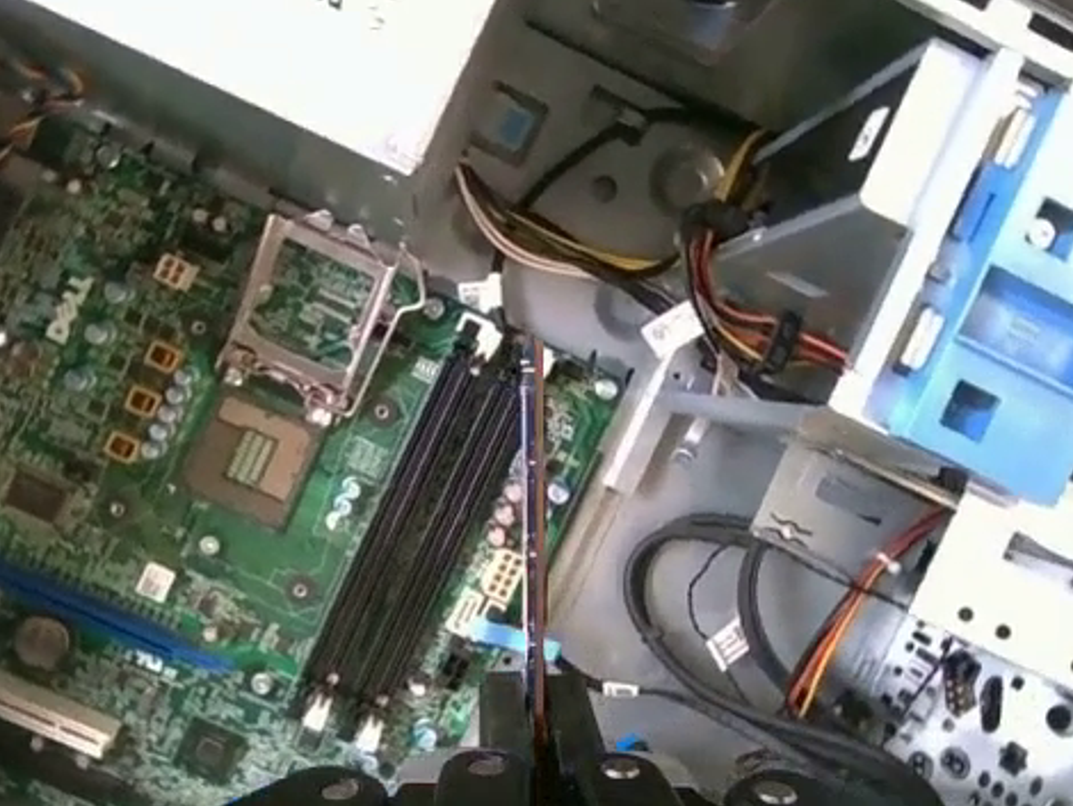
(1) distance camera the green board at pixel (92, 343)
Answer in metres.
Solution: 0.332
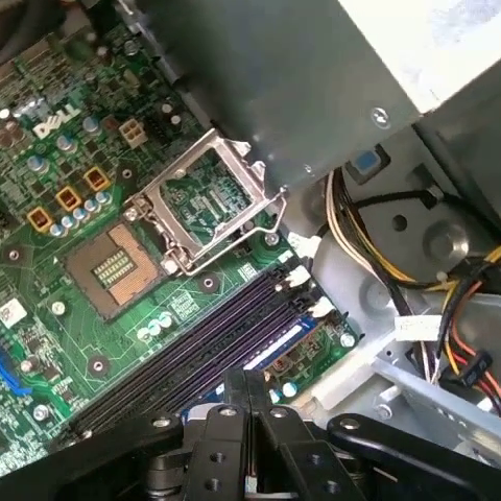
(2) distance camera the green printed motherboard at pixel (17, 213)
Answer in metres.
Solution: 0.221
